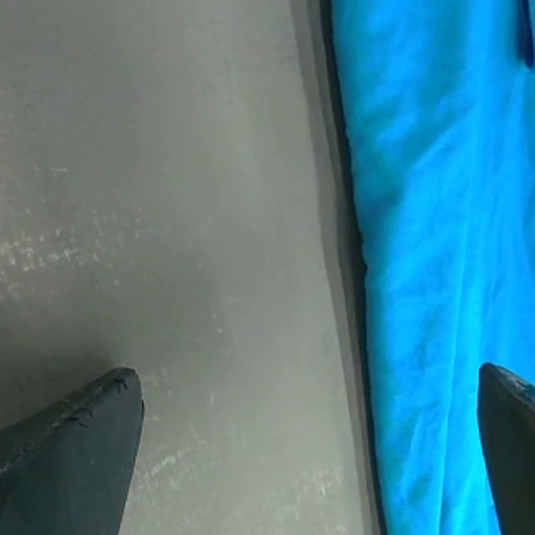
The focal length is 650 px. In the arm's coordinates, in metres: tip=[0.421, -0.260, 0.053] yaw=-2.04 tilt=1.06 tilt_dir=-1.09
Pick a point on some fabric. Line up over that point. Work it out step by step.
Fabric: at (479, 10)
Where the gripper would land: (218, 365)
Offset right in the image ≈ 0.080 m
Offset up in the image ≈ 0.105 m
Image right, in the arm's axes = (cos(yaw), sin(yaw)) = (cos(-2.04), sin(-2.04)) = (-0.452, -0.892)
Image up, in the arm's axes = (-sin(yaw), cos(yaw)) = (0.892, -0.452)
Move = offset right · image right + offset up · image up = 0.080 · (-0.452, -0.892) + 0.105 · (0.892, -0.452) = (0.057, -0.119) m
New position = tip + move = (0.421, -0.260) + (0.057, -0.119) = (0.478, -0.379) m
Distance to move = √(0.057² + (-0.119)²) = 0.132 m
Lined up already (within 0.02 m)? 0.132 ≥ 0.02, so no
